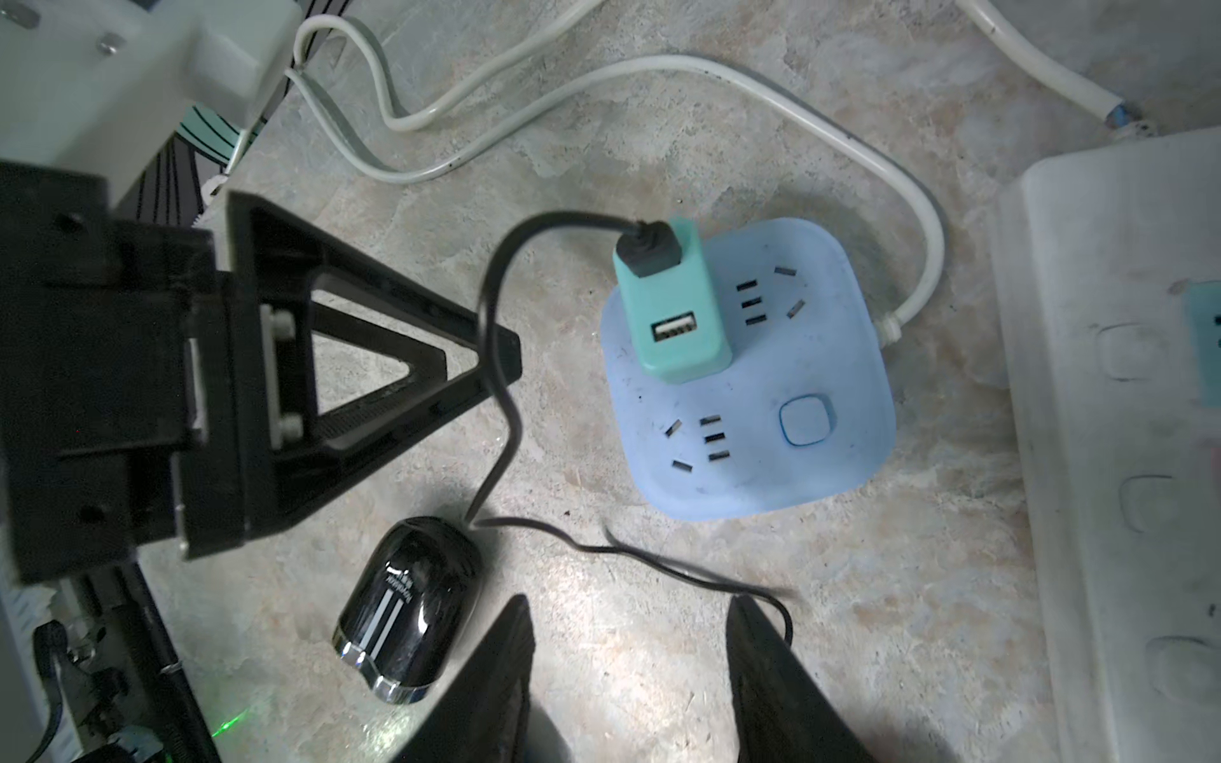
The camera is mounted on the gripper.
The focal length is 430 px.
The black shaver measures 2in across.
Of the two, the blue socket block and the black shaver, the farther is the black shaver.
The teal charger appears at a camera distance of 5in.
